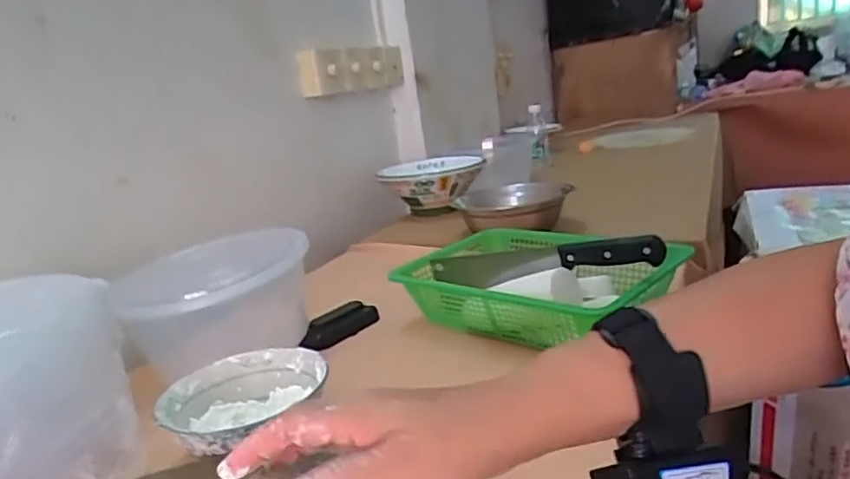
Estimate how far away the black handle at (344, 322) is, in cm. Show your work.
Opposite edges: (299, 345), (375, 307)
Physical size ≈ 10.8 cm
Apparent size = √((375 - 299)² + (345 - 307)²) = 85 px
Focal length ≈ 640 px
Distance = focal length · physical size / apparent size = 640 · 10.8 / 85 = 81.3 cm
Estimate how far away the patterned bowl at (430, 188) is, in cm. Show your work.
Opposite edges: (377, 179), (485, 160)
Physical size ≈ 23.6 cm
Apparent size = √((485 - 377)² + (179 - 160)²) = 110 px
Distance = focal length · physical size / apparent size = 640 · 23.6 / 110 = 137.3 cm
